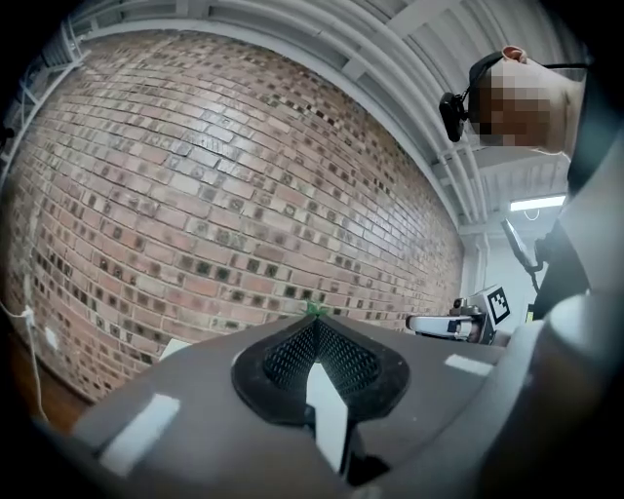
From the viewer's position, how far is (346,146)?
28.80 inches

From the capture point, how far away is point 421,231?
3.708 feet

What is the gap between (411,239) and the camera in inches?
40.52

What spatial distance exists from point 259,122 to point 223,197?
378 mm

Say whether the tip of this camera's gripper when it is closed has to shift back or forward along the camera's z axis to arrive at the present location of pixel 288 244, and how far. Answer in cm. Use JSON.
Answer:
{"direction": "forward", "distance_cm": 45.7}

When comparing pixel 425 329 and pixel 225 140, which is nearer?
pixel 425 329

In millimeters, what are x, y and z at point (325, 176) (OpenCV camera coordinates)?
(51, -323, 657)

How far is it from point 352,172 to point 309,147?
26.6cm

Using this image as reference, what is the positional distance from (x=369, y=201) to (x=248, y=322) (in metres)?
0.834

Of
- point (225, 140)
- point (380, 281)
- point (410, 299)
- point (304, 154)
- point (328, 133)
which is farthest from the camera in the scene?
point (410, 299)

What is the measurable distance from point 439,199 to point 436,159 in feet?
2.040

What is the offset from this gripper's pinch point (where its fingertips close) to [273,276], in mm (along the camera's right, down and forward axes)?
(-162, 64, 427)

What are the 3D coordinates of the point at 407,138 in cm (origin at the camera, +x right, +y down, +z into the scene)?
(90.5, -104.2, 111.5)

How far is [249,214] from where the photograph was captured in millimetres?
499

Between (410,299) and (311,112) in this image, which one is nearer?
(311,112)

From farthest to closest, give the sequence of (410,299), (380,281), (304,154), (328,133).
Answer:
1. (410,299)
2. (380,281)
3. (328,133)
4. (304,154)

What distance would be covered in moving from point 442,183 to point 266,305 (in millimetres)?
2373

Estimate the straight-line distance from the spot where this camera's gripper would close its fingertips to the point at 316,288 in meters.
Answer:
0.531

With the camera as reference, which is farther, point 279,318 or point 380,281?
point 380,281

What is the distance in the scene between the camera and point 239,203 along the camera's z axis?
0.483 m

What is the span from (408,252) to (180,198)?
1.320 metres

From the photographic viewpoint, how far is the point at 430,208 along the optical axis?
1273 millimetres

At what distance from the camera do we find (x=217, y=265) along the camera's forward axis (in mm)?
446

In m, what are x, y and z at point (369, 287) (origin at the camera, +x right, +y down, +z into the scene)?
(0.306, 0.240, 0.781)

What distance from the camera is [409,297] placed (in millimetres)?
1012

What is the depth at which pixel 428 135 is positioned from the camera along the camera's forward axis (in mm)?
934

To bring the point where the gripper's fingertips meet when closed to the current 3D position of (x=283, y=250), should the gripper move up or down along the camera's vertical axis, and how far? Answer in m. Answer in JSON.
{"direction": "up", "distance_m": 0.032}
